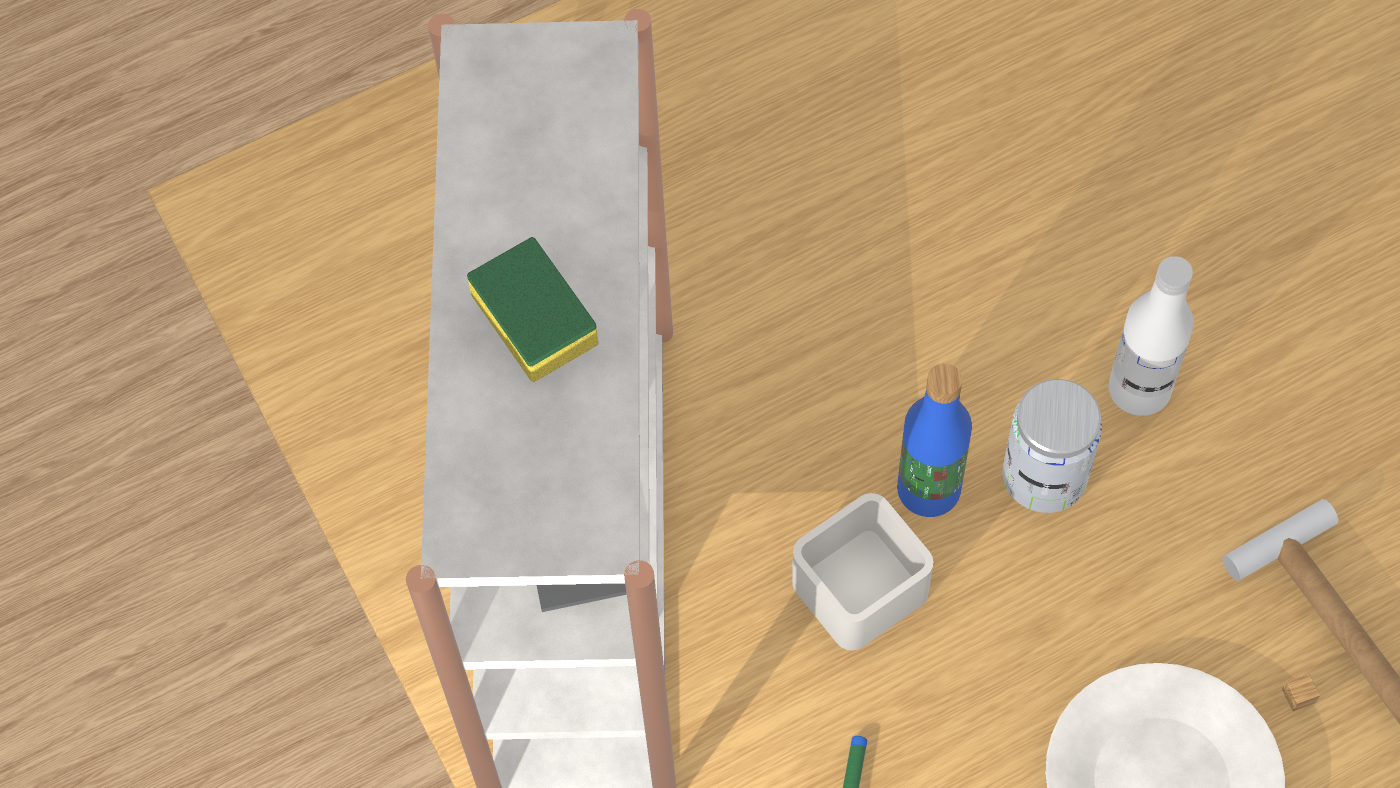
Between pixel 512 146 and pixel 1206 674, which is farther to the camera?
pixel 1206 674

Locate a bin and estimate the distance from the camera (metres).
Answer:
(861,571), 2.345 metres

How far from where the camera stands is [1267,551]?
232.1 centimetres

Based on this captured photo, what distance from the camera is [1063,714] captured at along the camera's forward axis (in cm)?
225.9

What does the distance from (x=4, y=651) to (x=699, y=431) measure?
1.154 m

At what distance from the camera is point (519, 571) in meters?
1.781

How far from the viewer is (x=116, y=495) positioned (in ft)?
10.572

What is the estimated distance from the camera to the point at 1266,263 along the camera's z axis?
2478 millimetres

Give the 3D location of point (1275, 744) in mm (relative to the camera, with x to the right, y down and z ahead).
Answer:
(507, 309, 2242)

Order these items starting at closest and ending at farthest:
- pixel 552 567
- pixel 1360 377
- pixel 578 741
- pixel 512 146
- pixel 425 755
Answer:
1. pixel 552 567
2. pixel 512 146
3. pixel 578 741
4. pixel 1360 377
5. pixel 425 755

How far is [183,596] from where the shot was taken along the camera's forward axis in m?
3.160

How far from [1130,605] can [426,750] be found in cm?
106.1

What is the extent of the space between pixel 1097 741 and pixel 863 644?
226 millimetres

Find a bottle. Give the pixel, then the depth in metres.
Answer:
(935, 446), 2.238 metres

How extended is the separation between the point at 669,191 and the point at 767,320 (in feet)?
0.572

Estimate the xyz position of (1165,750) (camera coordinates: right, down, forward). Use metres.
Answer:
(0.414, 0.317, 2.263)

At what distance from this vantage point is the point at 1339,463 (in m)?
2.384

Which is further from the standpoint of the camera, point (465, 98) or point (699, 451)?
point (699, 451)

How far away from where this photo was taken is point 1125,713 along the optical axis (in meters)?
2.275
